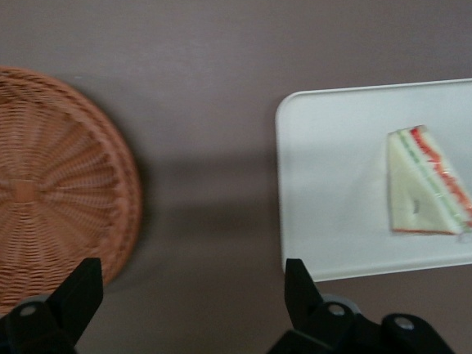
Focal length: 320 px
1. what's the forward distance to the sandwich from the fingertips along the tool axis
[A] 22cm
[B] 38cm
[A]
2. Would the cream tray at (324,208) remain out ahead of the end effector after it moves 10cm forward?
[A] No
[B] Yes
[B]
3. Operator check: the cream tray left or right of TCP?
[A] left
[B] right
[B]
4. whats the distance gripper tips -> the reddish-brown woven basket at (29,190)
[A] 3cm
[B] 32cm
[C] 7cm
[D] 15cm
[B]
5. Which side would I find the sandwich on relative to my fingers, left or right?
[A] left
[B] right
[B]
